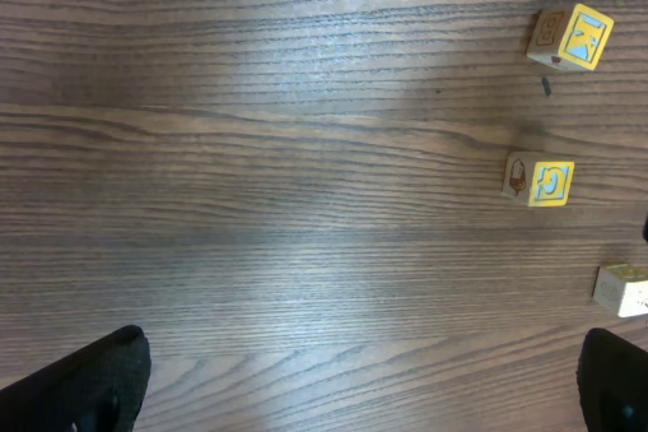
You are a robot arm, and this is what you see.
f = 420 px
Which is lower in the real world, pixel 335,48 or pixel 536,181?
pixel 335,48
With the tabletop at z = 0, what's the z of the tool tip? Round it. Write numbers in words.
seven inches
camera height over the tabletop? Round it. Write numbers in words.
ten inches
